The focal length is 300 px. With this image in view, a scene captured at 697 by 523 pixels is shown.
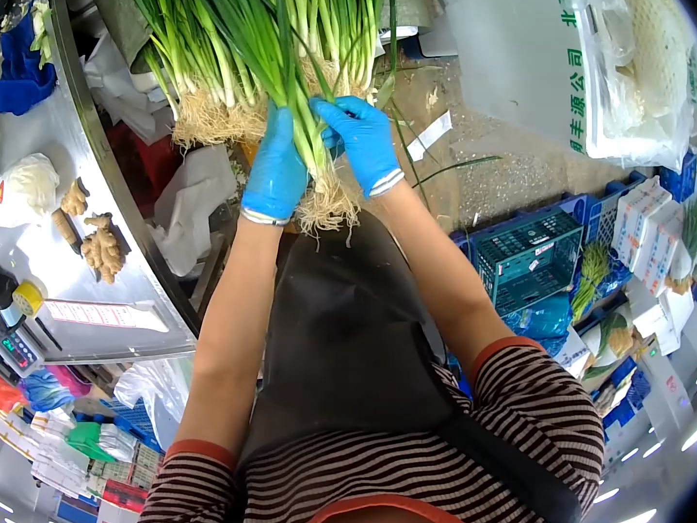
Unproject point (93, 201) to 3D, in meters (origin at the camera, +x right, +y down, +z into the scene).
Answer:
(-0.453, -0.107, 0.383)

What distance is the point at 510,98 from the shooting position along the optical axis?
3.781 ft

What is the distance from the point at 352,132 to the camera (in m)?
0.33

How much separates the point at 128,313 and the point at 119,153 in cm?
62.7

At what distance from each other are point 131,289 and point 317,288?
1.302 feet

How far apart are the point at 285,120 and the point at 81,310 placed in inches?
26.37

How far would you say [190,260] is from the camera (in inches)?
27.57

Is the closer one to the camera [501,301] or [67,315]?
[67,315]

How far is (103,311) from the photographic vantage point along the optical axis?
513 millimetres

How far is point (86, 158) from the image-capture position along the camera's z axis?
326 mm

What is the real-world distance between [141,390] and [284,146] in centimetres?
84.6

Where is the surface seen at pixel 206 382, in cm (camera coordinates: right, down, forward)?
(-16.0, 14.4, 30.0)

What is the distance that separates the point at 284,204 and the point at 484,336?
0.962 feet

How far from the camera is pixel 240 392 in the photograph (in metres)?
0.31

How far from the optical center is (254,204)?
342mm

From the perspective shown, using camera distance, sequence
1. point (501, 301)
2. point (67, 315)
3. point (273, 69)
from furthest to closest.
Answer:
point (501, 301)
point (67, 315)
point (273, 69)

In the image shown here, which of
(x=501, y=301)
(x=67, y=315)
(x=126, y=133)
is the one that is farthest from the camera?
(x=501, y=301)

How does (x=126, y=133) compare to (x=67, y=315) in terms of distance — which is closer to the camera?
(x=67, y=315)

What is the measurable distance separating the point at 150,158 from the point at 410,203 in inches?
29.31

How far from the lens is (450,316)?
1.230 ft

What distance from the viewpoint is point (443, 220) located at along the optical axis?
151.3 centimetres

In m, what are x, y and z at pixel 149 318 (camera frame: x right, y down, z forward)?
(-0.427, 0.131, 0.535)

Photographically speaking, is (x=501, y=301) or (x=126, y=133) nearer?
(x=126, y=133)
